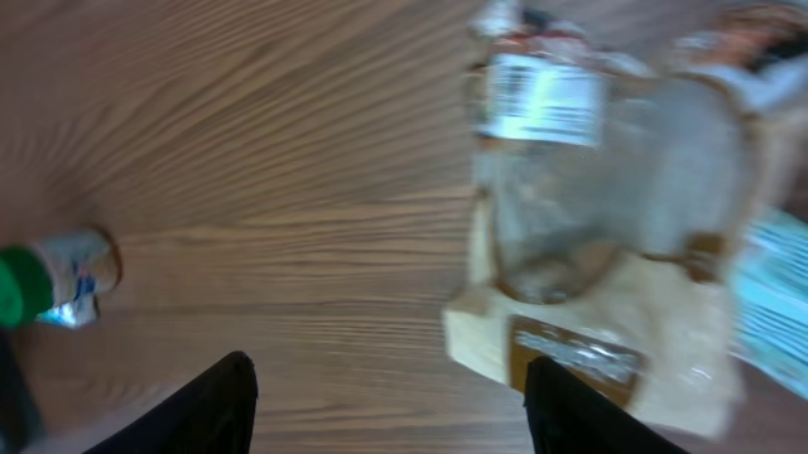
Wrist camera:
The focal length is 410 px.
(1) Is the green lid in the direction the gripper goes when it moves right in the camera image?
(1) yes (2) no
Solution: 2
(2) Is the statement 'the green lid is to the left of the gripper, as the camera sees it' false or true?
(1) false (2) true
Solution: 2
